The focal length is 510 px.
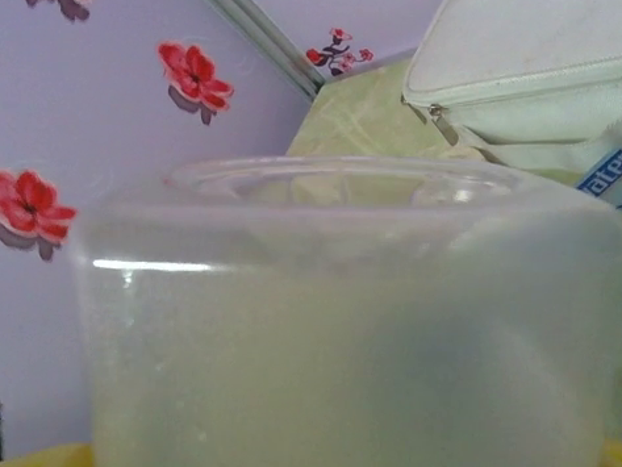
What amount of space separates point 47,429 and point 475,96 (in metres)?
0.586

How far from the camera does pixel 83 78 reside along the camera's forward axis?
62.2 cm

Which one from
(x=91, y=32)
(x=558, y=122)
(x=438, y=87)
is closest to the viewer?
(x=558, y=122)

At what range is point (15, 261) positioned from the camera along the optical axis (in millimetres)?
576

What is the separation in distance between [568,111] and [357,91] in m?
0.380

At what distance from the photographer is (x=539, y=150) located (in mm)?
348

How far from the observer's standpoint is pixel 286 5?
706 millimetres

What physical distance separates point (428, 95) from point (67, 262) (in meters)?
0.460

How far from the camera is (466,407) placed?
0.062 m

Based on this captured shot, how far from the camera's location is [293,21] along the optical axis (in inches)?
28.63

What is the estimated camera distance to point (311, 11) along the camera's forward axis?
69.5 cm

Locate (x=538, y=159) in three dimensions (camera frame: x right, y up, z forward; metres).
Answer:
(0.157, 0.051, 0.355)

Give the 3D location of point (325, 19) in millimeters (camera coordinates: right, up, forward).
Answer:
(19, 283, 693)

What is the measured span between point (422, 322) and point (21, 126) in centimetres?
63.6

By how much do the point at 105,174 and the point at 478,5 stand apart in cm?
46.1

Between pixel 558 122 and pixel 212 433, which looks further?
pixel 558 122

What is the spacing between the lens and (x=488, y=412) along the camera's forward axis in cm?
6.3

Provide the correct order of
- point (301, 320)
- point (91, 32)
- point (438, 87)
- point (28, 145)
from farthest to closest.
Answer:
point (91, 32) → point (28, 145) → point (438, 87) → point (301, 320)

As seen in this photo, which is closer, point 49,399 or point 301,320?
point 301,320

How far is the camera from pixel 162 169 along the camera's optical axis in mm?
681

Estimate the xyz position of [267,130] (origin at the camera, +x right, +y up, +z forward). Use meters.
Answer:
(-0.065, 0.153, 0.780)

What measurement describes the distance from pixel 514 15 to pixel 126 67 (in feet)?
1.559
